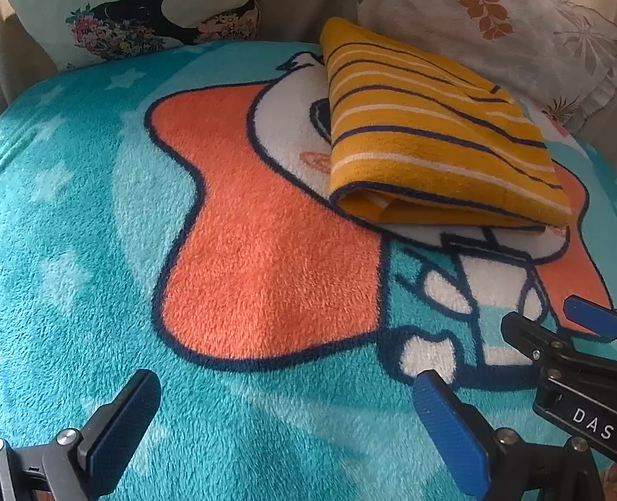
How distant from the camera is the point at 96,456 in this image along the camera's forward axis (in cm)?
5.1

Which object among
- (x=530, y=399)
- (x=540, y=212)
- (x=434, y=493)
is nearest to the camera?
(x=434, y=493)

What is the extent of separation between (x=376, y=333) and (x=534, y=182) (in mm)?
174

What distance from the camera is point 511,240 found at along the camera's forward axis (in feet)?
0.721

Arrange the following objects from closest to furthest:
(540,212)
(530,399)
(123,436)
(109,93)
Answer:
(123,436), (530,399), (540,212), (109,93)

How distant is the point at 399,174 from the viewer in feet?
0.558

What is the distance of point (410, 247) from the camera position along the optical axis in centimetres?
20.2

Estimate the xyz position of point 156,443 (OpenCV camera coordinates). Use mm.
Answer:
(-83, 105, 124)

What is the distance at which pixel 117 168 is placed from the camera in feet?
0.697

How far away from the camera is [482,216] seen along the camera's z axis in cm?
20.0

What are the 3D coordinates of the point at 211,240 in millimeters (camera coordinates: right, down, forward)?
(-62, -7, 187)

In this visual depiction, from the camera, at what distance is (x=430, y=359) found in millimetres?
166

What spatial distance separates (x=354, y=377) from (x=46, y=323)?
21.2cm

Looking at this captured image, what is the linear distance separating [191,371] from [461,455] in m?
0.139

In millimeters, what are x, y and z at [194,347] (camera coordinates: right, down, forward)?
(-64, 54, 154)

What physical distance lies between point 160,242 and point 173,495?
0.160 metres

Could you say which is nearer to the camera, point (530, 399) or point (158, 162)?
point (530, 399)

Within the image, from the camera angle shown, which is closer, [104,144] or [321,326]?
[321,326]

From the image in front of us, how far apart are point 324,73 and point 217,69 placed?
0.122 meters

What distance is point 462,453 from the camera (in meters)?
0.065

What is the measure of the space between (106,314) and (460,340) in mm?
231

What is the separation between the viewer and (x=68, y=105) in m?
0.260

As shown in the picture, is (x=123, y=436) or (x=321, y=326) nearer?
(x=123, y=436)
